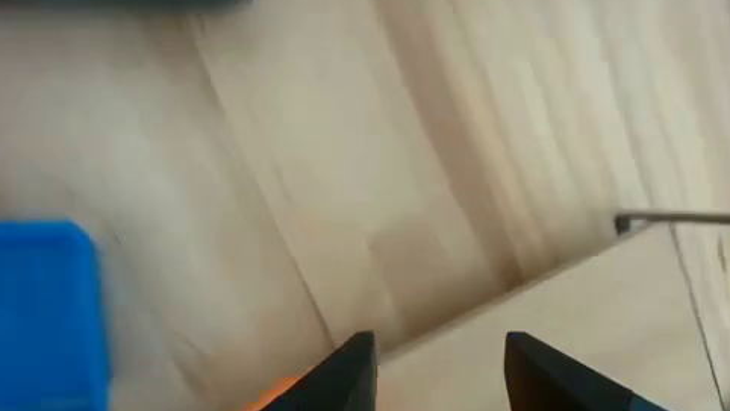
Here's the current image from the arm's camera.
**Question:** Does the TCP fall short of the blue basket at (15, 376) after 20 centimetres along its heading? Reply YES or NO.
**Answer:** NO

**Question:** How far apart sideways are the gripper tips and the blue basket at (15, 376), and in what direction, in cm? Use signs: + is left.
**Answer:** +23.7

